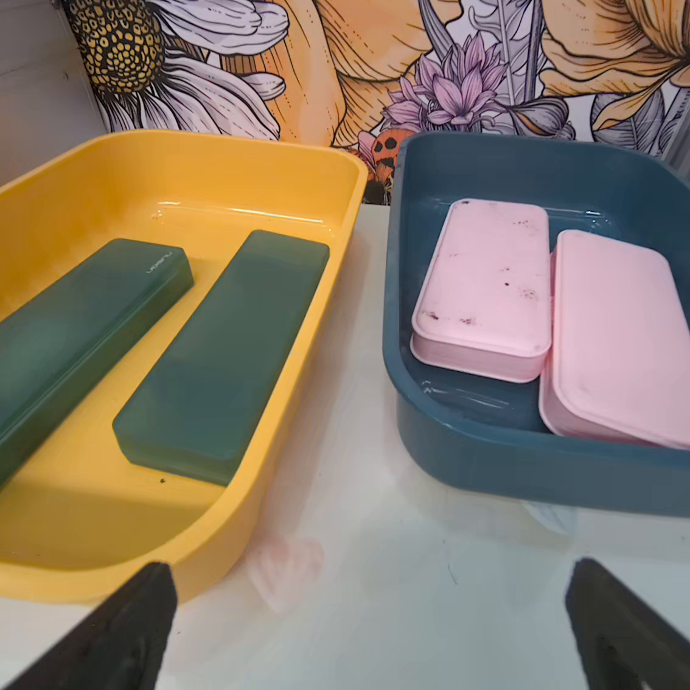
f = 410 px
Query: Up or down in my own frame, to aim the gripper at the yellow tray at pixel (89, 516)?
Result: down
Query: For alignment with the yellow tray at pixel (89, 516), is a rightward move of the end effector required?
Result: nope
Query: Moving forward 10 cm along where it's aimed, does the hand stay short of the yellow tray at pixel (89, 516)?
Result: nope
